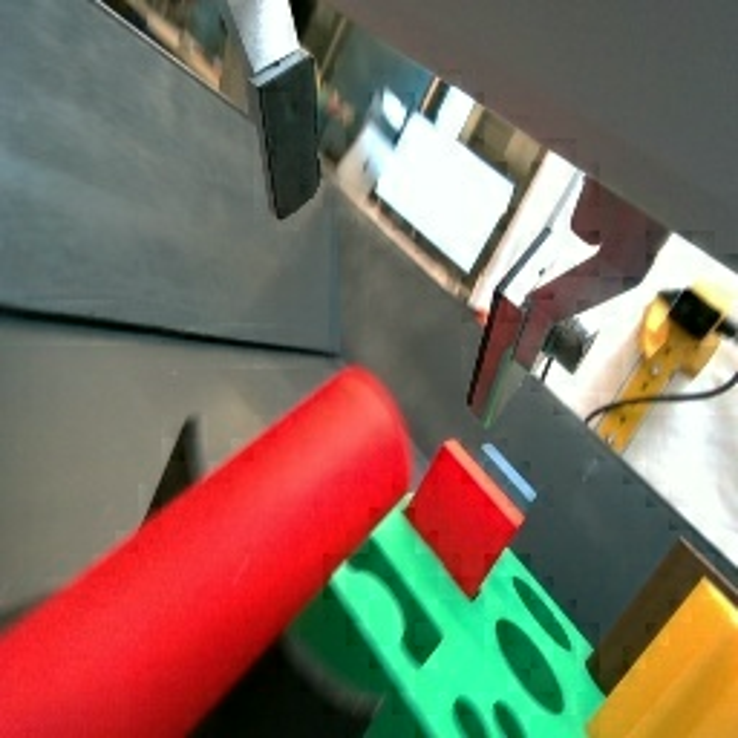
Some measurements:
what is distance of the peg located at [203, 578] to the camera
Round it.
around 13 centimeters

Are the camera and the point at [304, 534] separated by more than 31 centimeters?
no

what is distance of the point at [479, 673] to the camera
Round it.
around 25 centimeters

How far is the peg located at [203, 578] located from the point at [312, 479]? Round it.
around 4 centimeters

